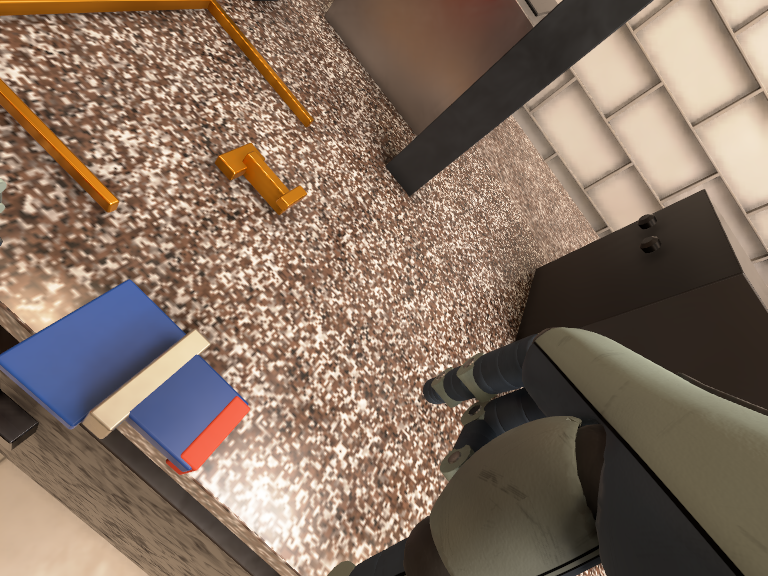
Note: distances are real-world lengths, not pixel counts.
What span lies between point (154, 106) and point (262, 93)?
14.6cm

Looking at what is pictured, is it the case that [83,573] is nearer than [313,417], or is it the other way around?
[313,417]

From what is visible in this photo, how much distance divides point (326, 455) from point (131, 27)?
470 millimetres

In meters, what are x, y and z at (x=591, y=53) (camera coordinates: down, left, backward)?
(-0.642, -0.568, -1.082)

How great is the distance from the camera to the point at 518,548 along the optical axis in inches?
2.69

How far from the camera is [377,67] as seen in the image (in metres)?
0.680

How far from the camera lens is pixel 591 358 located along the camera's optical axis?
88 mm

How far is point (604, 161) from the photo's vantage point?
1209 mm

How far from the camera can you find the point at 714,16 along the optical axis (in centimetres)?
94.6

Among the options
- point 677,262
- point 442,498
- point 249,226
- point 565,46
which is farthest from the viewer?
point 677,262

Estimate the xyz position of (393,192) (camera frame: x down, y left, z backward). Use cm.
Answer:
(-14.4, -1.4, -59.6)

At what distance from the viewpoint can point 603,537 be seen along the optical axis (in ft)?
0.200

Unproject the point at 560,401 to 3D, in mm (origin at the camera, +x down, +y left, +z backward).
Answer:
(25, -39, -87)

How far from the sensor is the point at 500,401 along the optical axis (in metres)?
0.138

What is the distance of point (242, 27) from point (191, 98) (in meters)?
0.176

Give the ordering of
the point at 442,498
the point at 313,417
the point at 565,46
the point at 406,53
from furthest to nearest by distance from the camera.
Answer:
the point at 406,53, the point at 565,46, the point at 313,417, the point at 442,498

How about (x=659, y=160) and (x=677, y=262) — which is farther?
(x=659, y=160)

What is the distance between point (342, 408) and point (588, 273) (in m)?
0.491

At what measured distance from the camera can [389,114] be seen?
2.245 ft

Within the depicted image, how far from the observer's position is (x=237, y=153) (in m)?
0.413

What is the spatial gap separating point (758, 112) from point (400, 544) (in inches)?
55.51

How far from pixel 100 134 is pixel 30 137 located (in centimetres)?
4.9

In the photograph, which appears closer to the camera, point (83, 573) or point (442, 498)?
point (442, 498)
